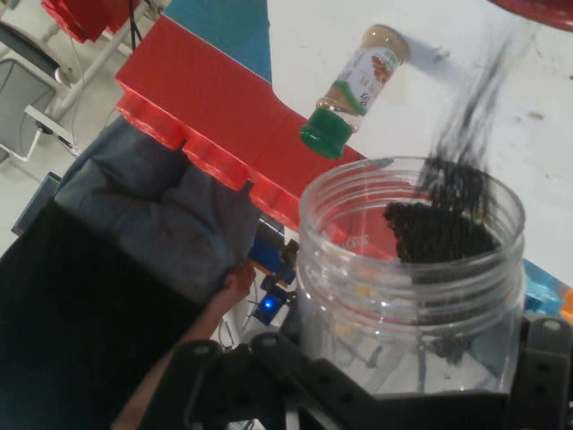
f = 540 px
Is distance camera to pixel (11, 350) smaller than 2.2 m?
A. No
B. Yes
B
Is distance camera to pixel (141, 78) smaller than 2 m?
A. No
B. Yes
B
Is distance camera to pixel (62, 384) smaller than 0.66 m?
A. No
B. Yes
A
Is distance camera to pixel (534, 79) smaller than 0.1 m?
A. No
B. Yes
A
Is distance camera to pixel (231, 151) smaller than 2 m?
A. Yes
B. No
A
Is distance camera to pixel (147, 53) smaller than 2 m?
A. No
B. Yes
B
